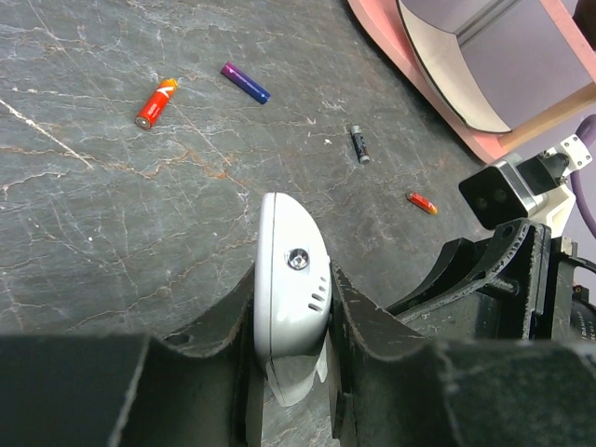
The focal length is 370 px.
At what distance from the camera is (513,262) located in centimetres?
19.3

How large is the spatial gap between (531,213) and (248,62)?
0.828 ft

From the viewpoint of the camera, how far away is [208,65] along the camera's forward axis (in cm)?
28.6

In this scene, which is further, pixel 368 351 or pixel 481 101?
pixel 481 101

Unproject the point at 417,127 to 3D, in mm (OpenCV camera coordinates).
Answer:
(158, -135, 505)

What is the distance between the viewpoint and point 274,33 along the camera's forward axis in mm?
368

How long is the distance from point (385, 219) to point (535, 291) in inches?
7.11

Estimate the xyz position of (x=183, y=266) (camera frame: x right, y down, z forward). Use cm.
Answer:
(-6.7, 2.4, 20.3)

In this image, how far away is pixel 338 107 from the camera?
0.387 m

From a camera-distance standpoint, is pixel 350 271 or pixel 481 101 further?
pixel 481 101

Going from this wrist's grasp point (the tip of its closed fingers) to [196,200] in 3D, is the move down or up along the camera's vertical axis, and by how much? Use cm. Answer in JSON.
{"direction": "up", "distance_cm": 3.4}

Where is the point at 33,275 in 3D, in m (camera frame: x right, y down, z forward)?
(-0.118, 0.022, 0.157)

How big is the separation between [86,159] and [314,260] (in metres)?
0.163

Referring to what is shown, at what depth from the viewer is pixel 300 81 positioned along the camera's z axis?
14.20 inches

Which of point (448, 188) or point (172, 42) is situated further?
point (448, 188)

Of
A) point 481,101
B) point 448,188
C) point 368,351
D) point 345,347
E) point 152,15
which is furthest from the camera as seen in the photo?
point 481,101

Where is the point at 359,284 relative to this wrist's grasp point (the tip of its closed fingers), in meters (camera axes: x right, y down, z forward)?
(0.047, 0.028, 0.141)

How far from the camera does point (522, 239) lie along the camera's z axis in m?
0.188

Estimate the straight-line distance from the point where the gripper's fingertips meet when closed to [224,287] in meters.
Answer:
0.079

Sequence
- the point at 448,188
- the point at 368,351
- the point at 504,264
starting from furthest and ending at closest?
the point at 448,188
the point at 504,264
the point at 368,351

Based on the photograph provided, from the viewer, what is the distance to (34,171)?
0.175 meters

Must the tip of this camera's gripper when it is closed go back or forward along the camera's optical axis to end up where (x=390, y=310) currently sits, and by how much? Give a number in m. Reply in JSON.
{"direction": "forward", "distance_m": 0.066}

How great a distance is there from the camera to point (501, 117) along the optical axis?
2.420ft

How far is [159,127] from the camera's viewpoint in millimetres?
232

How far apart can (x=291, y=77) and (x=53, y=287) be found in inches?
10.89

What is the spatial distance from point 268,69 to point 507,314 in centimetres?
27.8

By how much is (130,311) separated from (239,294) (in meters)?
0.097
